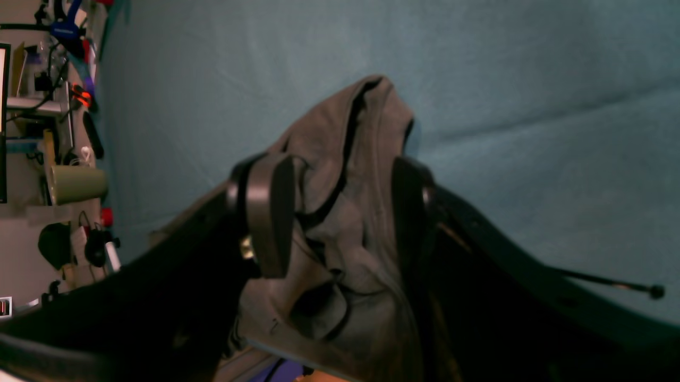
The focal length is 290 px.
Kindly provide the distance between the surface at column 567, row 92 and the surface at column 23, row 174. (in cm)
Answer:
195.4 centimeters
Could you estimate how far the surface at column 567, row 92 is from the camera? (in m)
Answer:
0.132 meters
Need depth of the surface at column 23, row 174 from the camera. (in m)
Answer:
1.311 meters
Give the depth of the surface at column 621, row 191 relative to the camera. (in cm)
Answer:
12.4 centimeters
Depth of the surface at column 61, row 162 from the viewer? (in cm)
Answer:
100.4 centimeters
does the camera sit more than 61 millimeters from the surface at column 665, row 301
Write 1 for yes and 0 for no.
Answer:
1
